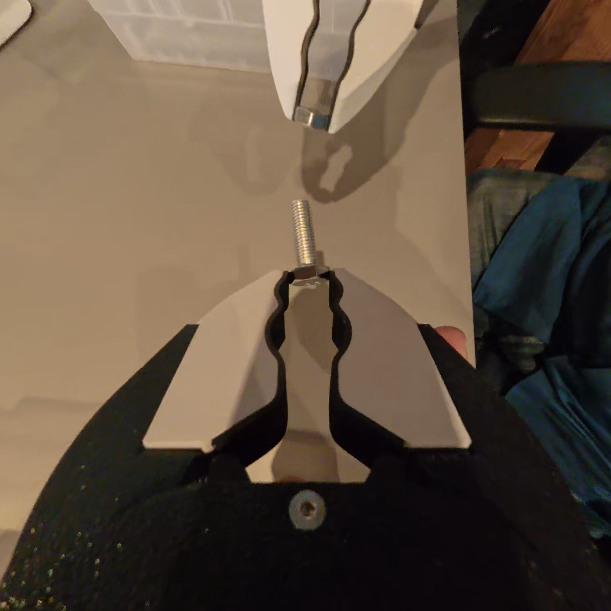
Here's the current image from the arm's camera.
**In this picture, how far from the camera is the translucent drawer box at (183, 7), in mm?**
274 mm.

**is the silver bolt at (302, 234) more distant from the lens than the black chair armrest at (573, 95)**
No.

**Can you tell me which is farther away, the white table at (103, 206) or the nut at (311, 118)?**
The white table.

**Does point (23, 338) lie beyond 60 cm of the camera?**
No.

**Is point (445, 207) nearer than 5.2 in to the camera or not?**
No.

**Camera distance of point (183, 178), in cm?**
30.5 cm.

